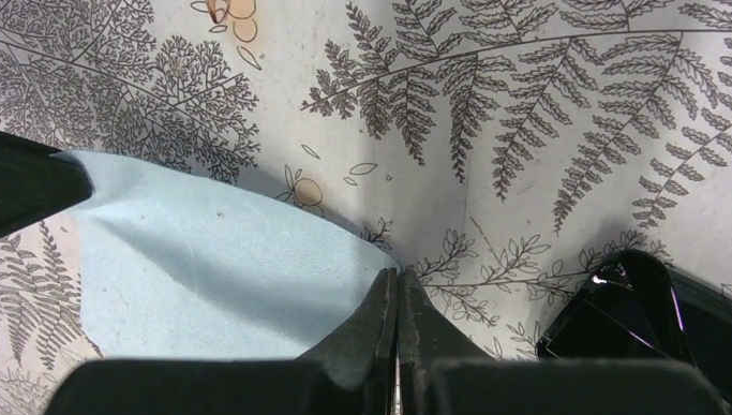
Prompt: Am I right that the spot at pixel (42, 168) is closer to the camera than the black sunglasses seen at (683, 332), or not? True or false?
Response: False

